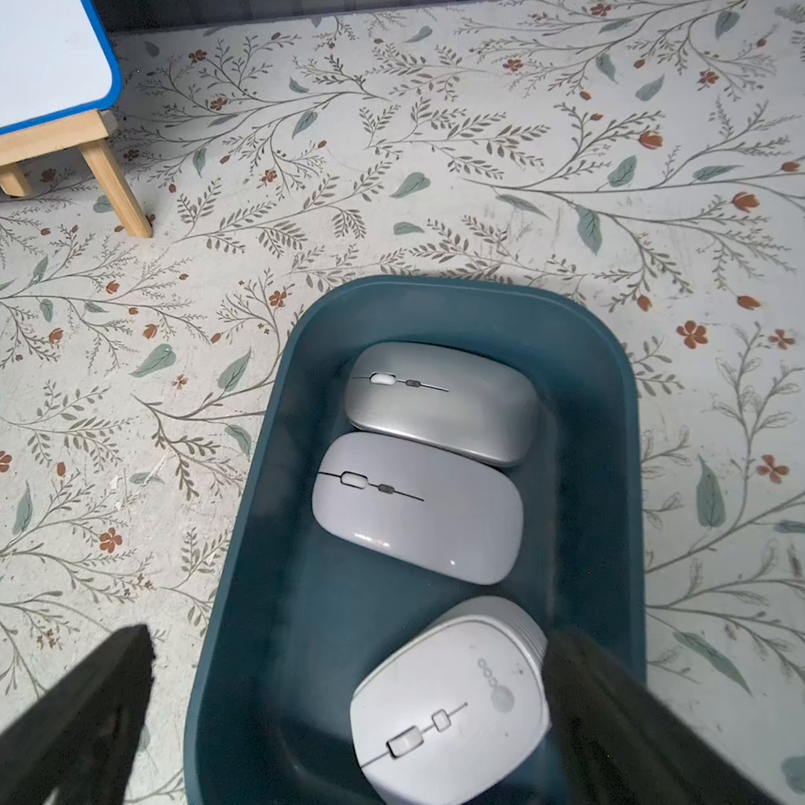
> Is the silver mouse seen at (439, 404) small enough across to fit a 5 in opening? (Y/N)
Y
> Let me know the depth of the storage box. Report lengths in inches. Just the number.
8.4
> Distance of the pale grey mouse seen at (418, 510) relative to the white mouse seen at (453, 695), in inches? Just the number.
3.0
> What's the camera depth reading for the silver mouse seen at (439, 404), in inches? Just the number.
9.8
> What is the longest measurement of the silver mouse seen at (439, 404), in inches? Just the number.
4.3
